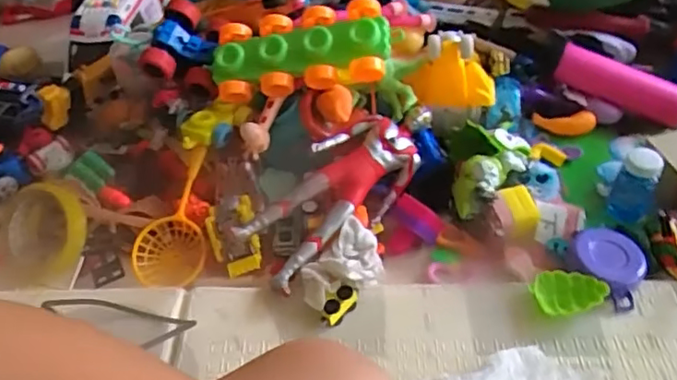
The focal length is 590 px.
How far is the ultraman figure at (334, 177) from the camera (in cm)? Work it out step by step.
Edge pixels: (240, 239), (390, 118)
True size ≈ 19.7 cm
Size in the image = √((390 − 240)² + (239 − 118)²) = 193 px
Depth = focal length × true size ÷ size in the image = 590 × 19.7 ÷ 193 = 60.2 cm
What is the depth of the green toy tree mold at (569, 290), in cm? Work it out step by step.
Edge pixels: (529, 291), (609, 286)
True size ≈ 7.2 cm
Size in the image = √((609 − 529)² + (291 − 286)²) = 80 px
Depth = focal length × true size ÷ size in the image = 590 × 7.2 ÷ 80 = 53.1 cm
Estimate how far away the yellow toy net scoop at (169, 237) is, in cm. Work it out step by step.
Edge pixels: (191, 151), (191, 282)
True size ≈ 13.9 cm
Size in the image = 282 − 151 = 131 px
Depth = focal length × true size ÷ size in the image = 590 × 13.9 ÷ 131 = 62.6 cm
